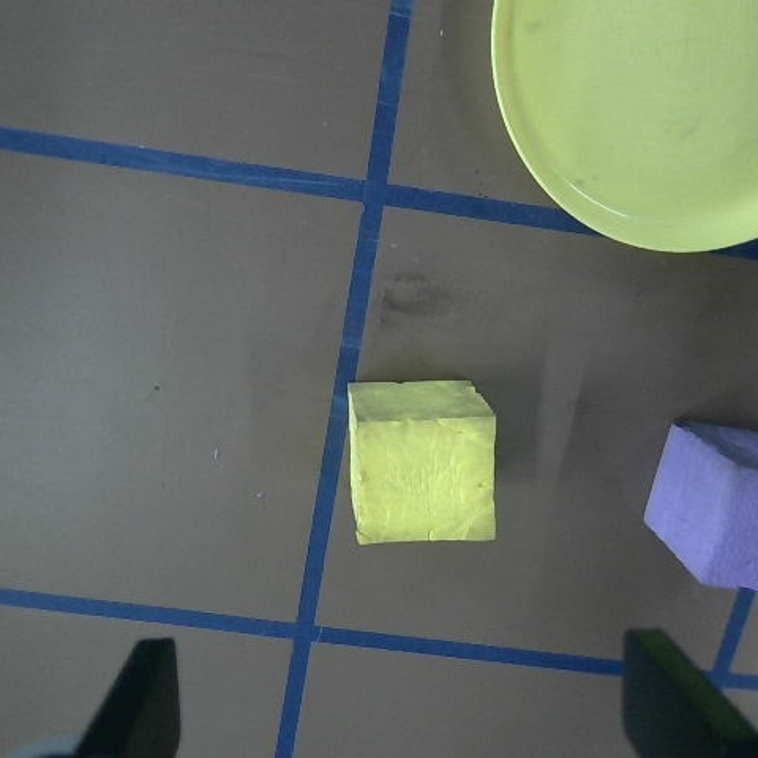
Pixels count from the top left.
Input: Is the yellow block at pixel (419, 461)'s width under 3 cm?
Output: no
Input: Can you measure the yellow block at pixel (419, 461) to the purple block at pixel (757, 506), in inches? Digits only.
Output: 5.9
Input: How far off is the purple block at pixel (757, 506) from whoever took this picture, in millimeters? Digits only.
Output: 319
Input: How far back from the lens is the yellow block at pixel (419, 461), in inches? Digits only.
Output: 12.5
